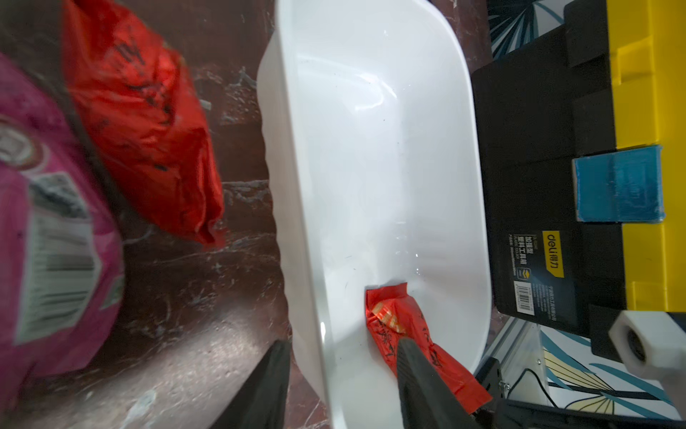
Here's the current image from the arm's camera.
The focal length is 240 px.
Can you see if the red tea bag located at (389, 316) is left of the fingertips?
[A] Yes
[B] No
B
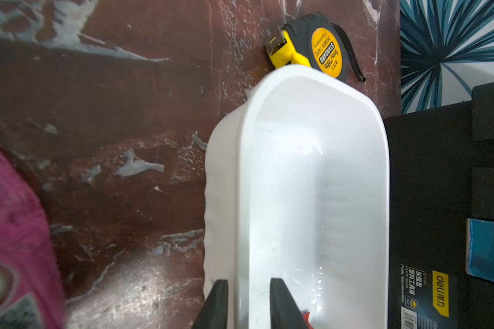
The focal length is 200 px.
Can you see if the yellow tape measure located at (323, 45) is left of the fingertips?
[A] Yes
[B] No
B
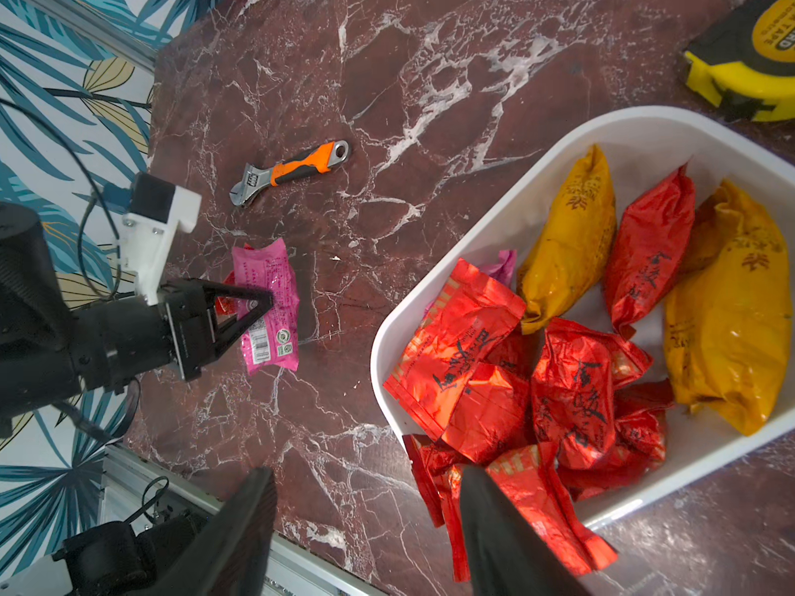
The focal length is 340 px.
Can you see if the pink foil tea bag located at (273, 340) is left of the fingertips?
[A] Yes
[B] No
A
